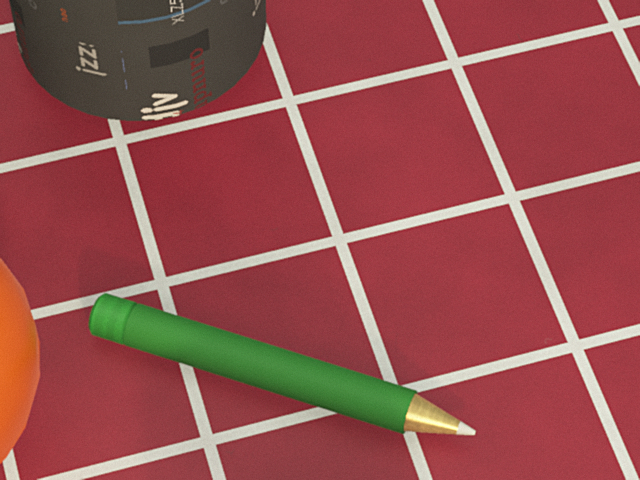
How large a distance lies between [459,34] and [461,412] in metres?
0.130

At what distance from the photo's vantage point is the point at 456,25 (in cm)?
59.3

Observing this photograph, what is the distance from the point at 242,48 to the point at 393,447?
5.06 inches

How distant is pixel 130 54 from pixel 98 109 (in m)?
0.029

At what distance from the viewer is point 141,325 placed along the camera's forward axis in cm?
52.0

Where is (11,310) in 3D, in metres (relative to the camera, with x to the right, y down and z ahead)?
(-0.075, 0.017, 0.474)

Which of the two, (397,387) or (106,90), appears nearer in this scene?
(397,387)

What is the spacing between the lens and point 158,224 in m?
0.553

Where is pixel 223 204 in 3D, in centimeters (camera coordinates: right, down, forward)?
(-2.7, -1.0, 55.6)

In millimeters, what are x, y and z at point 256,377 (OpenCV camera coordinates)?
(-17, 36, 514)

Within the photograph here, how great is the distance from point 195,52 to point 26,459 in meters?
0.123

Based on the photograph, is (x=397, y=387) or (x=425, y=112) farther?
(x=425, y=112)

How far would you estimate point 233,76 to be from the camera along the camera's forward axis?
56.9 centimetres

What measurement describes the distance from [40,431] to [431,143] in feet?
0.467

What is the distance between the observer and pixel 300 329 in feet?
1.748

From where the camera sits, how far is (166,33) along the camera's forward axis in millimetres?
536

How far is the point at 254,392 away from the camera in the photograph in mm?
522

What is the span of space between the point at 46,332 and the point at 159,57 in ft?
0.270

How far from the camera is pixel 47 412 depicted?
519 mm

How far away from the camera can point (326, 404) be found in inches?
20.14
